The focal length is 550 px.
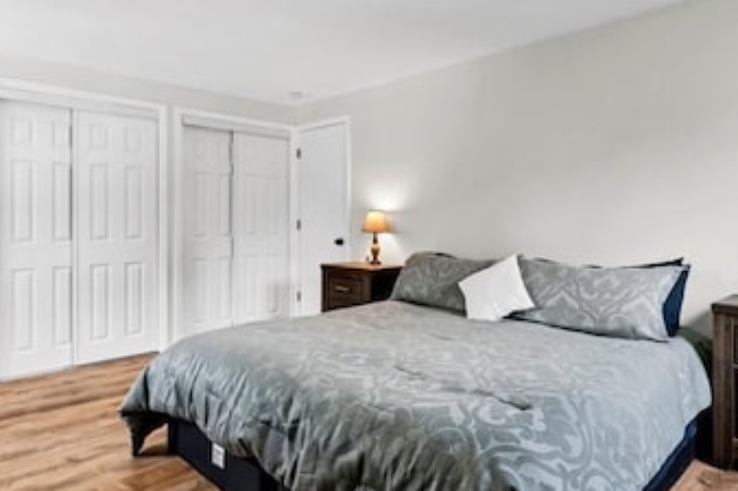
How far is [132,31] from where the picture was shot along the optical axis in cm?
334

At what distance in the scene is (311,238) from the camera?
5.25 m

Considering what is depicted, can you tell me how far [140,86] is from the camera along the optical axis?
4.36 meters

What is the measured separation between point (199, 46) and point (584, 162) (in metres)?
2.51

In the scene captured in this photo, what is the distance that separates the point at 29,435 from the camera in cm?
290

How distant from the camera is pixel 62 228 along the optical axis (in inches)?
162

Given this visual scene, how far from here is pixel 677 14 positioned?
2.78 metres

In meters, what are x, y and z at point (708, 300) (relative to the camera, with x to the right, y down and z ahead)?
(1.74, 0.28, 2.69)

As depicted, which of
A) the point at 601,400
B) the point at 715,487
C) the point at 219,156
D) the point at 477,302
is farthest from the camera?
the point at 219,156

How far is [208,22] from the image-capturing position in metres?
3.17

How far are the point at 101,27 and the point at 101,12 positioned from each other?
26 cm

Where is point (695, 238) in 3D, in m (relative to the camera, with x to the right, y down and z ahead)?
(1.69, -0.03, 2.73)

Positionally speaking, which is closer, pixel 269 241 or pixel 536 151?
pixel 536 151

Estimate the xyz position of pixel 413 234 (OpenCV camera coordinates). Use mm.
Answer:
(368, -86, 4266)

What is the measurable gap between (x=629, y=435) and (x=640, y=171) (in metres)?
1.76

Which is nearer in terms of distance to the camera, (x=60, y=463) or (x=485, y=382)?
(x=485, y=382)

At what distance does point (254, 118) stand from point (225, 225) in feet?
3.26

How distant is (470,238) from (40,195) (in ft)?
9.93

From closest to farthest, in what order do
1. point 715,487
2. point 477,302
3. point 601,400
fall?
point 601,400
point 715,487
point 477,302

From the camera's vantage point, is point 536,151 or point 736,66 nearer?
point 736,66

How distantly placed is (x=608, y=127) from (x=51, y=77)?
3.70 meters

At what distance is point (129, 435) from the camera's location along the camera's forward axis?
283 centimetres

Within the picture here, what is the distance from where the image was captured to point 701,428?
2468 millimetres
